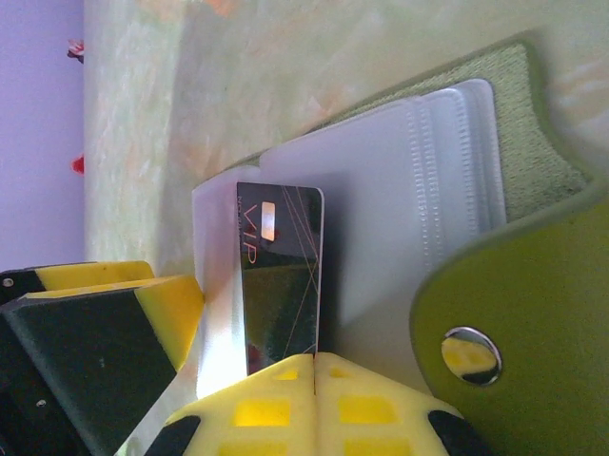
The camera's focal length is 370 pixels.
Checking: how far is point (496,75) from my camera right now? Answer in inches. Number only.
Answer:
2.9
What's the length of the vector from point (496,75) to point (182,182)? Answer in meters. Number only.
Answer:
0.173
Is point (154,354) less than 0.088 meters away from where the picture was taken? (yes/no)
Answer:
No.
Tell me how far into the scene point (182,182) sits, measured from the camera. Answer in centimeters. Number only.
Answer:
20.8
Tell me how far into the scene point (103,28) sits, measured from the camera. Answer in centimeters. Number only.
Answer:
38.9
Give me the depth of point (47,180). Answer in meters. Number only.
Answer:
0.545
